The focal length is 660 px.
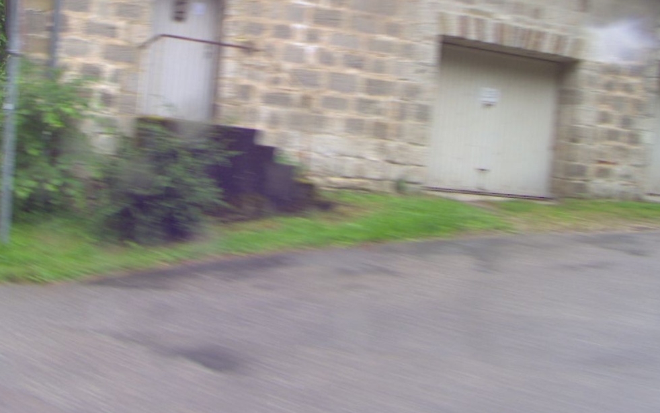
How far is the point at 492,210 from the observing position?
9715 millimetres

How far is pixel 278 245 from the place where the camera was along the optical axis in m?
6.82

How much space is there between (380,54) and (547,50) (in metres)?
3.00

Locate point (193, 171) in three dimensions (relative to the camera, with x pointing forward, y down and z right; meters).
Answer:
(7.18, -0.36, -1.52)

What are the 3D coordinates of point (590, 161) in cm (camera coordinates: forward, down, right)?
(1156, -72, 417)

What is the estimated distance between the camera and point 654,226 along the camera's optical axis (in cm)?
980

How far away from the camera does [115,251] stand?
6.41 metres

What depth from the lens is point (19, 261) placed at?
5952mm

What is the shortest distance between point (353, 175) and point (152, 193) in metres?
3.70

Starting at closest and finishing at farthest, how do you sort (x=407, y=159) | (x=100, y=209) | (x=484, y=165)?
(x=100, y=209) → (x=407, y=159) → (x=484, y=165)

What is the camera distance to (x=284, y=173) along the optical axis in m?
7.77

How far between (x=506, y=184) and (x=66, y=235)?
24.1 feet

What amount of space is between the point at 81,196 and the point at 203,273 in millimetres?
2584

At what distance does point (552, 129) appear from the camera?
1175 centimetres

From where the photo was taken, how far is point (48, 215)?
7.35m

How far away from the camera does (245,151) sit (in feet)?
24.6

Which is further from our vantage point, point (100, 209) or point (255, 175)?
point (255, 175)

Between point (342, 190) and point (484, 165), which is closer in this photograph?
point (342, 190)

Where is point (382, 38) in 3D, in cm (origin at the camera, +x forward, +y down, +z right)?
(961, -231, 73)

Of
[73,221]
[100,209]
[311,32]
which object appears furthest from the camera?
[311,32]

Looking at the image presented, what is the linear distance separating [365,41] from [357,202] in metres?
2.31

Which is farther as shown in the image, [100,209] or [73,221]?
[73,221]

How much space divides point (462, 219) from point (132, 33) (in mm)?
4677
